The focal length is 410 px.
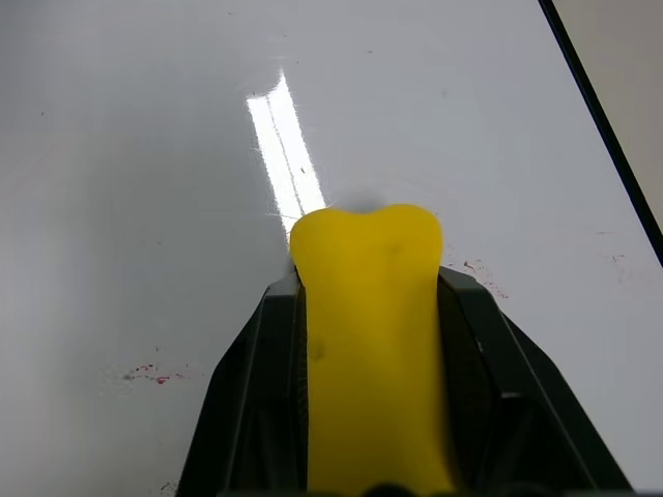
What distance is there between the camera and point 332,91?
0.417 feet

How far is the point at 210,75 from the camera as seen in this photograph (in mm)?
125

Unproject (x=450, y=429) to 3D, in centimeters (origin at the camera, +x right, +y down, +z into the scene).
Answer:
(2.3, 3.4, 7.6)

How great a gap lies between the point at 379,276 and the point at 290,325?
27 millimetres

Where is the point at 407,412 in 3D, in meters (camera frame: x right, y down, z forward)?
(0.015, 0.031, 0.077)

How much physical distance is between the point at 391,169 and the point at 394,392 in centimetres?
6.8

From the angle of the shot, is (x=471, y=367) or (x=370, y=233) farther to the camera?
(x=370, y=233)

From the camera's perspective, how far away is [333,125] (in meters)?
0.124

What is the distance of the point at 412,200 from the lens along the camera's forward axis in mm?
120

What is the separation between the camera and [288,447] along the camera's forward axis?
0.063 metres

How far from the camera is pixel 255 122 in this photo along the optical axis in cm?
12.2

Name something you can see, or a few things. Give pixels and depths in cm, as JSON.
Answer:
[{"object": "yellow eraser", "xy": [368, 332], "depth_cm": 8.4}, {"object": "drawings", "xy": [149, 373], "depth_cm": 9.9}]

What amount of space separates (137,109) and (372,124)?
7.0cm

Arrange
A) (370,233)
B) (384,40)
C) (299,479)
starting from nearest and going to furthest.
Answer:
1. (299,479)
2. (370,233)
3. (384,40)

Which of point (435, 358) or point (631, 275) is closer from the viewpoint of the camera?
point (435, 358)

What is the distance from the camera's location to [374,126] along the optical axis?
125 millimetres

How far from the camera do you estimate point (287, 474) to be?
0.064 meters

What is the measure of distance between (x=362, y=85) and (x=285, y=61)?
25 mm
